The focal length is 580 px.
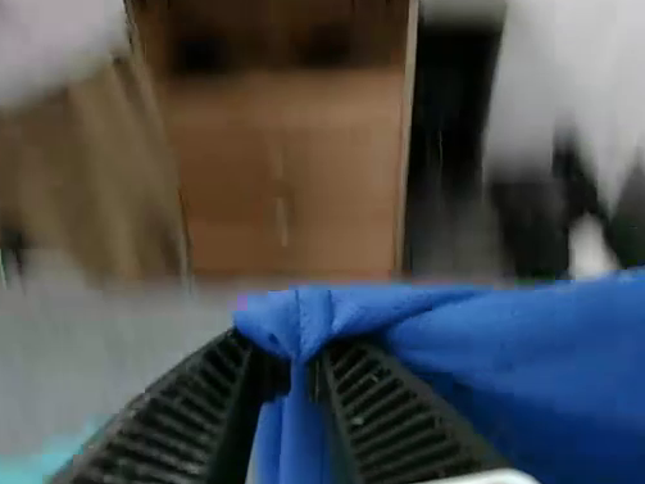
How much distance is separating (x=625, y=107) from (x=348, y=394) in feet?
4.315

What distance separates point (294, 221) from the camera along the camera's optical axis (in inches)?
54.61

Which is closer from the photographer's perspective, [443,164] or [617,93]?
[617,93]

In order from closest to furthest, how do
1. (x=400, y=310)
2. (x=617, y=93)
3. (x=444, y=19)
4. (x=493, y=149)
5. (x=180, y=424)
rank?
(x=180, y=424), (x=400, y=310), (x=617, y=93), (x=444, y=19), (x=493, y=149)

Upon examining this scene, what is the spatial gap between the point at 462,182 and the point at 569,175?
31.5 cm

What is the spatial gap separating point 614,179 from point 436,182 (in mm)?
518

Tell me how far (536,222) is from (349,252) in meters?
0.466

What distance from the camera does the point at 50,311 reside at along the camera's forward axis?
1.852 feet

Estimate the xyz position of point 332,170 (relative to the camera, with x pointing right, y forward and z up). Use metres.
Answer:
(0.023, 1.284, 0.159)

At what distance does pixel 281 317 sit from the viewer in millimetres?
119

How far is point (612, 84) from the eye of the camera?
1252mm

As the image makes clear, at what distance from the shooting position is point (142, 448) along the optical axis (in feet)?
0.282

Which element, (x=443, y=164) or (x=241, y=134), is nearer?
(x=241, y=134)

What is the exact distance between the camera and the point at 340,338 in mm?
119

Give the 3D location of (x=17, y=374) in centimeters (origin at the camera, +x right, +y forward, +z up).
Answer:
(-26.6, 51.2, -11.5)

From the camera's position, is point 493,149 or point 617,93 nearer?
point 617,93

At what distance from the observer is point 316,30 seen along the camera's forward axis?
1329 millimetres

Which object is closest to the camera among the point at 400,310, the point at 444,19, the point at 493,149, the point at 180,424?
the point at 180,424

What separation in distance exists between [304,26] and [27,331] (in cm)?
100.0

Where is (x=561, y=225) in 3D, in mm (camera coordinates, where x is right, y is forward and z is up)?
(568, 1404, 40)

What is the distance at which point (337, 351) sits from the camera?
116 millimetres

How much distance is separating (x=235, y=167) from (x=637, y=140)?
2.773ft

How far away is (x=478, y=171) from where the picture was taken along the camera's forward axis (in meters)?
1.727
